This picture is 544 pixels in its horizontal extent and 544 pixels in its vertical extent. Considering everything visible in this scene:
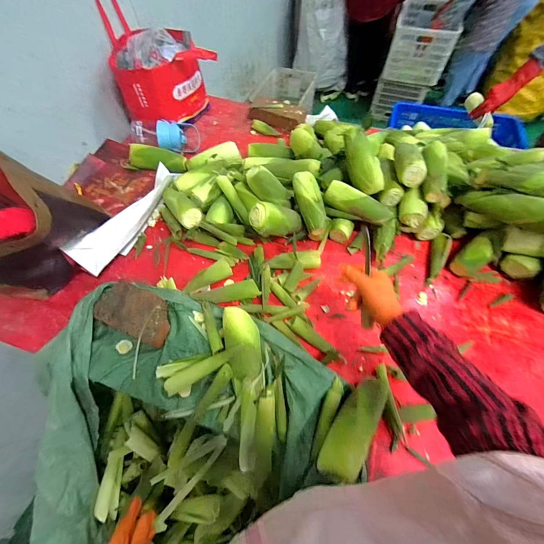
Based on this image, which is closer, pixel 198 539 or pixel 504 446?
pixel 504 446

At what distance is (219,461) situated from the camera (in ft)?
2.12

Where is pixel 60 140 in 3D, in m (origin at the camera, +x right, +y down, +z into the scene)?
(-0.654, -0.405, 0.779)

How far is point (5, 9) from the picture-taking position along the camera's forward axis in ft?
1.93

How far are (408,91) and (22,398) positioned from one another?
307.6 cm

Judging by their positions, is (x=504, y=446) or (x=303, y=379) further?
(x=303, y=379)

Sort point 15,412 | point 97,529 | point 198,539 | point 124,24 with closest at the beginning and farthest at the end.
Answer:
point 198,539, point 97,529, point 124,24, point 15,412

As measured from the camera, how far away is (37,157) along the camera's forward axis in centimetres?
73.2

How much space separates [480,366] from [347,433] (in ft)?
1.19

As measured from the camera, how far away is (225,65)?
163.3 centimetres

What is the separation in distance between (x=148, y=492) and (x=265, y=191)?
0.88 meters

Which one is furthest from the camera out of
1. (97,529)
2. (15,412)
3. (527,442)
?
(15,412)

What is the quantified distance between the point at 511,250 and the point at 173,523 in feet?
3.62

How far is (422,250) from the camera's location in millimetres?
749

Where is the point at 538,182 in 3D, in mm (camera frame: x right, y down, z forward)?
(611, -204, 578)

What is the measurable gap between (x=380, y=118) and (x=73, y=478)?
113.15 inches

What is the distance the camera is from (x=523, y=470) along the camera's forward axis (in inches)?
8.52

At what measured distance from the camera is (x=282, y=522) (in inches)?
10.47

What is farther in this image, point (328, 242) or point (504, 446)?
point (328, 242)

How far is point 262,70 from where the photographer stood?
81.31 inches

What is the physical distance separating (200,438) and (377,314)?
0.56 meters

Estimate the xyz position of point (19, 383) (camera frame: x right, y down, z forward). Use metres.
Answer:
(-0.968, 0.429, 0.967)

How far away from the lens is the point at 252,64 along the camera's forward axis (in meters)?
1.91
